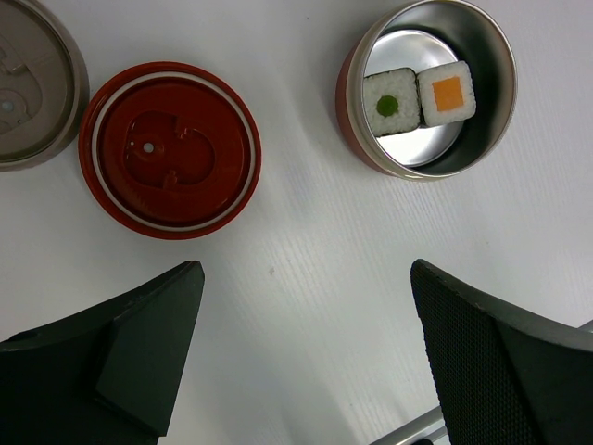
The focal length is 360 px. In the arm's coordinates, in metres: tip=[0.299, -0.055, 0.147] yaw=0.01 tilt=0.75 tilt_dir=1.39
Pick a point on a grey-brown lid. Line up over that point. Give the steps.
Grey-brown lid: pixel (28, 83)
Where the gripper would land: (275, 225)
Error right in the image ≈ -0.155 m
Error up in the image ≈ 0.096 m
Image right, in the arm's axes = (cos(yaw), sin(yaw)) = (cos(0.01), sin(0.01)) = (1.000, 0.010)
Image up, in the arm's axes = (-sin(yaw), cos(yaw)) = (-0.010, 1.000)
Move = error right × image right + error up × image up = -0.155 × (1.000, 0.010) + 0.096 × (-0.010, 1.000) = (-0.156, 0.094) m
Goal = tip + move = (0.299, -0.055) + (-0.156, 0.094) = (0.143, 0.039) m
Distance to move = √((-0.156)² + 0.094²) = 0.182 m
Lined up before moving (within 0.02 m)? 0.182 ≥ 0.02, so no
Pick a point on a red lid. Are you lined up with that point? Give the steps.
Red lid: pixel (170, 148)
Where the gripper would land: (275, 225)
Error right in the image ≈ -0.072 m
Error up in the image ≈ 0.056 m
Image right, in the arm's axes = (cos(yaw), sin(yaw)) = (cos(0.01), sin(0.01)) = (1.000, 0.010)
Image up, in the arm's axes = (-sin(yaw), cos(yaw)) = (-0.010, 1.000)
Move = error right × image right + error up × image up = -0.072 × (1.000, 0.010) + 0.056 × (-0.010, 1.000) = (-0.073, 0.055) m
Goal = tip + move = (0.299, -0.055) + (-0.073, 0.055) = (0.226, 0.000) m
Distance to move = √((-0.073)² + 0.055²) = 0.091 m
Lined up (within 0.02 m)? 0.091 ≥ 0.02, so no
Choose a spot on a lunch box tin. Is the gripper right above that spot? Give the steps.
Lunch box tin: pixel (482, 56)
Where the gripper would land: (275, 225)
Error right in the image ≈ 0.142 m
Error up in the image ≈ 0.119 m
Image right, in the arm's axes = (cos(yaw), sin(yaw)) = (cos(0.01), sin(0.01)) = (1.000, 0.010)
Image up, in the arm's axes = (-sin(yaw), cos(yaw)) = (-0.010, 1.000)
Move = error right × image right + error up × image up = 0.142 × (1.000, 0.010) + 0.119 × (-0.010, 1.000) = (0.141, 0.120) m
Goal = tip + move = (0.299, -0.055) + (0.141, 0.120) = (0.440, 0.065) m
Distance to move = √(0.141² + 0.120²) = 0.185 m
Lined up (within 0.02 m)? 0.185 ≥ 0.02, so no
